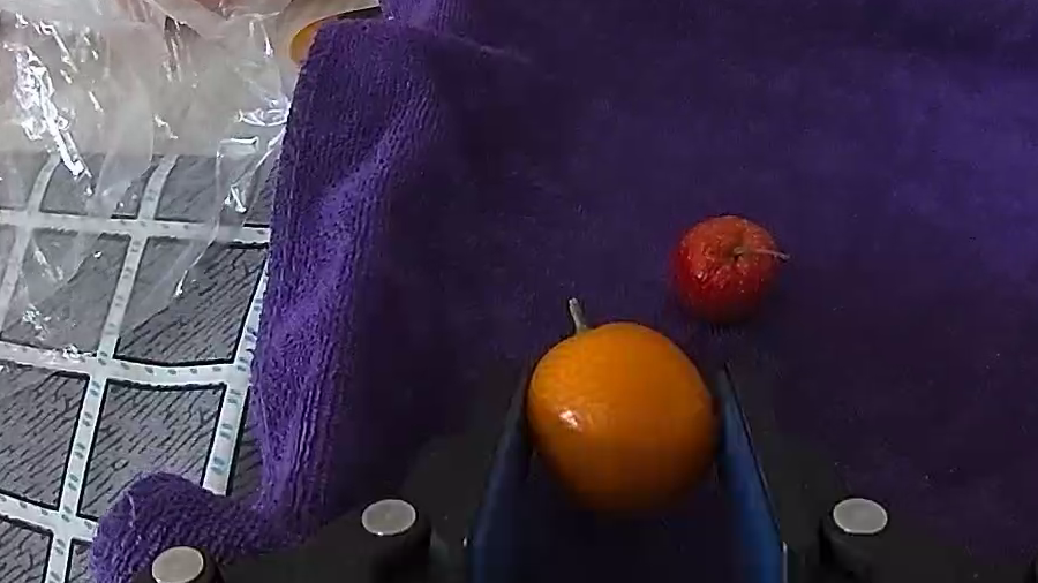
Please work out how wide the orange near (622, 414) is. [centimeters] Roughly is fine. Just the number.
=> 3
Taking depth into account, what's the distance between the orange near (622, 414) and the small red fruit near (724, 264)? [centimeters] Roughly is fine. Just the number.
=> 5
Between the small red fruit and the orange near (622, 414), what's closest to the camera?
=> orange
Would the small red fruit make it through a 0.95 centimeters-wide passage?
=> No.
